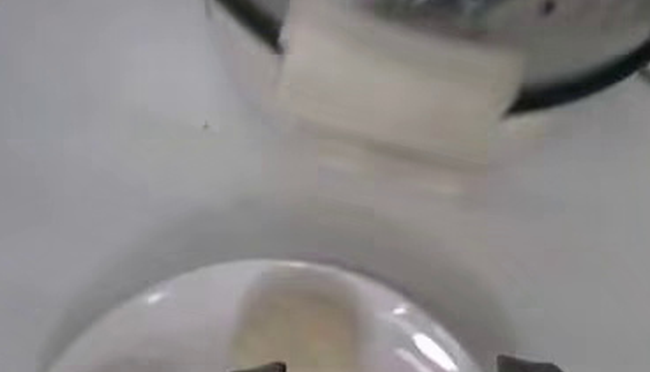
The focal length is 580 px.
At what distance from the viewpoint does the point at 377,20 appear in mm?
203

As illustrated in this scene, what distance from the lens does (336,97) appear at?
0.208 m

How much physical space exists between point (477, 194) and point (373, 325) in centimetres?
11.9

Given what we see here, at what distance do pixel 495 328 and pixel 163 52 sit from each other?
295 mm

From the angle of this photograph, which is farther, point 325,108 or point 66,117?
point 66,117

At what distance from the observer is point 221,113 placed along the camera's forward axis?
1.347 feet

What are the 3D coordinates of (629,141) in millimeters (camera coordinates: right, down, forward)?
(223, -33, 412)

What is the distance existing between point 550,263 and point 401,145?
23.3 centimetres

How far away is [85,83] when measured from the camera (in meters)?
0.414

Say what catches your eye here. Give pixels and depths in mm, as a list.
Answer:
- plate (419, 318): 354 mm
- baozi (297, 337): 362 mm

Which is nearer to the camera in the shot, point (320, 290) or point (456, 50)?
point (456, 50)

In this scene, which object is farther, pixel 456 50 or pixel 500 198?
pixel 500 198

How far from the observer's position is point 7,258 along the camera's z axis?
384mm

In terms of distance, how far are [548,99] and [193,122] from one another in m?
0.244

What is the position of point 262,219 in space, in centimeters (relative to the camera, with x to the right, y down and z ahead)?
(-4.1, 2.3, 39.3)

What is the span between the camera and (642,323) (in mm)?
379

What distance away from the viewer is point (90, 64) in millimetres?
417

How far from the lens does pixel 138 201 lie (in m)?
0.395
